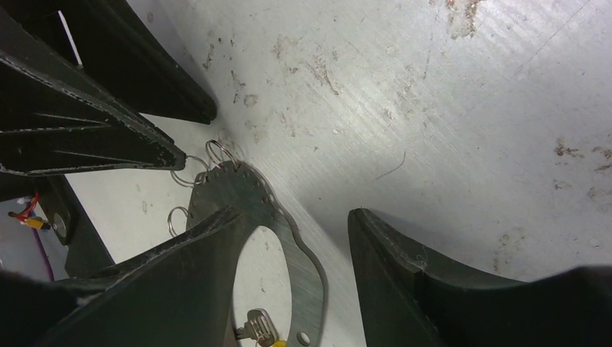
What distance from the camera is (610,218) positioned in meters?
0.102

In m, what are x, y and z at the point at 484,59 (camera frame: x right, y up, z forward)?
(0.060, 0.038, 0.111)

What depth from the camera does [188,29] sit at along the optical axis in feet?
0.624

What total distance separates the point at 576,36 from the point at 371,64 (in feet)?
0.213

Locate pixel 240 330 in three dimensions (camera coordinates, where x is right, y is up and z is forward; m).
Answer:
(-0.046, -0.110, 0.227)

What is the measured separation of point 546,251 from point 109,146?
18.4cm

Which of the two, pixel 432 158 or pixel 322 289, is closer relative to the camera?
pixel 432 158

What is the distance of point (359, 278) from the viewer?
128mm

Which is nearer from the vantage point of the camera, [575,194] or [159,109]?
[575,194]

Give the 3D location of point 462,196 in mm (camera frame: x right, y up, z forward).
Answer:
(60, -9, 125)

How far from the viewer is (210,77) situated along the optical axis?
0.189 metres

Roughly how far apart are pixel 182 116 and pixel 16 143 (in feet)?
0.253

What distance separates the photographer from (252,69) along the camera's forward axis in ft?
0.557

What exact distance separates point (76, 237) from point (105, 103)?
1.045 ft

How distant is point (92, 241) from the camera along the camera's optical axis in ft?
1.139

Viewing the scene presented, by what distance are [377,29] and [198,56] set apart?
0.111 metres

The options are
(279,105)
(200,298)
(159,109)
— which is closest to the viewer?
(200,298)

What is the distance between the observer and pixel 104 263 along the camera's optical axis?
0.342 metres

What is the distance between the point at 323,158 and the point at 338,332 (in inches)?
3.76

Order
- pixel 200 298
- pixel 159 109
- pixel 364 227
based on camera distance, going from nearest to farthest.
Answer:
1. pixel 200 298
2. pixel 364 227
3. pixel 159 109

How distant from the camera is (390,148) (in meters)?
0.137

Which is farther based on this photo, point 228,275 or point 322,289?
point 322,289

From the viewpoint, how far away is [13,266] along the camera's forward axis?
0.608 metres
